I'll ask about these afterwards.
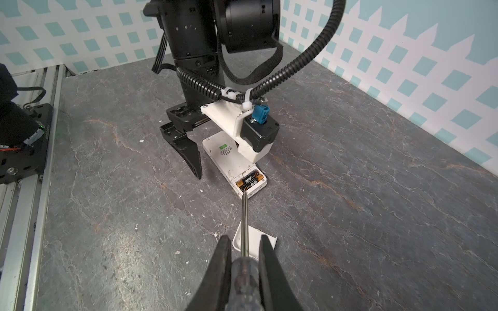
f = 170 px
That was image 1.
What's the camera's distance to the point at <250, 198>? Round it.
approximately 29 cm

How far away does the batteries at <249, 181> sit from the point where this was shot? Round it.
approximately 29 cm

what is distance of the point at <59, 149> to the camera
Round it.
approximately 34 cm

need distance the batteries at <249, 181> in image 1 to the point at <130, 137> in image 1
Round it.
approximately 27 cm

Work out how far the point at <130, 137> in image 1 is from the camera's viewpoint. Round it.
approximately 36 cm

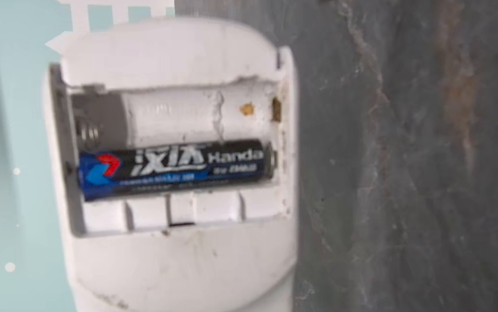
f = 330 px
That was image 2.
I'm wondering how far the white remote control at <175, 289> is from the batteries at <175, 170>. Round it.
approximately 3 cm

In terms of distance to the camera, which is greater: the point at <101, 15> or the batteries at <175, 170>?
the point at <101, 15>

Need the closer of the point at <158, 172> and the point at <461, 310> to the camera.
the point at <158, 172>

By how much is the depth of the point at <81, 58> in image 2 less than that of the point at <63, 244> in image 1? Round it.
18 cm

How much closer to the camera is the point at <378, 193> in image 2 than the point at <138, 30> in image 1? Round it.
42 cm

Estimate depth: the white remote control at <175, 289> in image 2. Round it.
approximately 7 cm

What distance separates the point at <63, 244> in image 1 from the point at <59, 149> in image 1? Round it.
approximately 19 cm

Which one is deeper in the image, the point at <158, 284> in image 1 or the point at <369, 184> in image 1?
the point at <369, 184> in image 1

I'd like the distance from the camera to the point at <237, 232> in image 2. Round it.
approximately 8 cm

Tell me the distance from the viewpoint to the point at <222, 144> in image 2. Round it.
approximately 8 cm

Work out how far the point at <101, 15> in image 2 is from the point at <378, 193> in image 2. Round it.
approximately 39 cm

